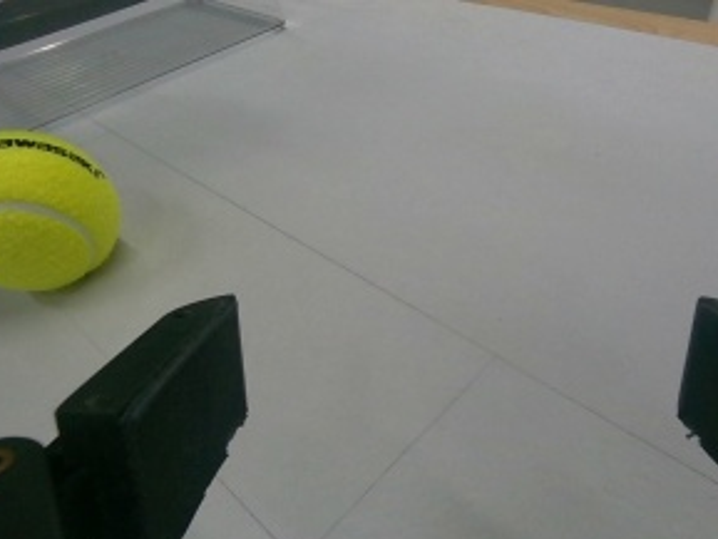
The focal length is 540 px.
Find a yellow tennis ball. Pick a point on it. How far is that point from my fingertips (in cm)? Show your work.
Where the fingertips would meet: pixel (454, 329), depth ≈ 11.2 cm
Yellow tennis ball: pixel (18, 192), depth ≈ 20.3 cm
Forward = object depth - fingertip depth = 20.3 - 11.2 = 9.1 cm
Right of the fingertips ≈ -15.8 cm
Down from the fingertips ≈ -4.6 cm
Straight-line distance = √(forward² + right² + down²) = √(9.1² + (-15.8)² + (-4.6)²) = 18.8 cm
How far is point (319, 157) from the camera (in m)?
0.30
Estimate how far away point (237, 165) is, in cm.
30.7
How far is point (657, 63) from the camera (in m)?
0.35
